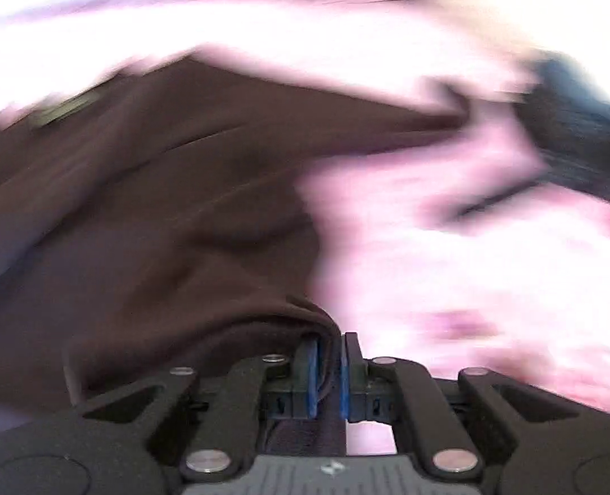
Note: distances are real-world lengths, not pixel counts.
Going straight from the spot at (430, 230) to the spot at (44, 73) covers 50.2 cm.
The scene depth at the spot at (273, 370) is 10.3 cm.
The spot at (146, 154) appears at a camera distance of 36.7 cm.
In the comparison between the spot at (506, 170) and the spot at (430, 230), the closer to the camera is the spot at (430, 230).
